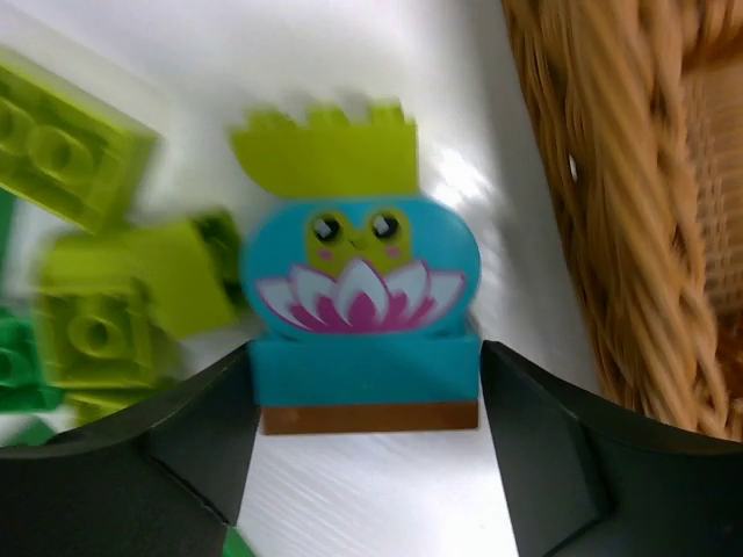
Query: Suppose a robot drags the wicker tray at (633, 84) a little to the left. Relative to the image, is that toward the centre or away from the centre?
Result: Toward the centre
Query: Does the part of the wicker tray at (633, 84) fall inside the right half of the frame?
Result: Yes
